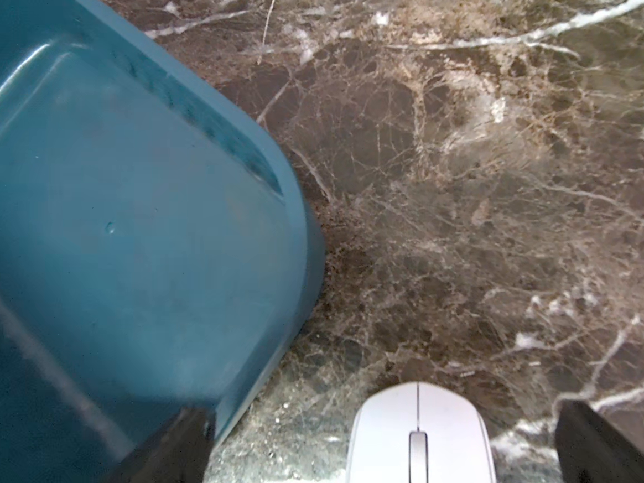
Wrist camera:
Query: How far do you have to raise or lower the gripper, in its own frame, to point straight at the white computer mouse?
Result: Go 54 mm down.
Query: How far across, left or right, is the white computer mouse from the jaws?
Result: It's 15 mm to the right.
Query: Given the gripper's current pointing direction, how far ahead of the fingertips is the white computer mouse?
Result: Close to 20 mm.
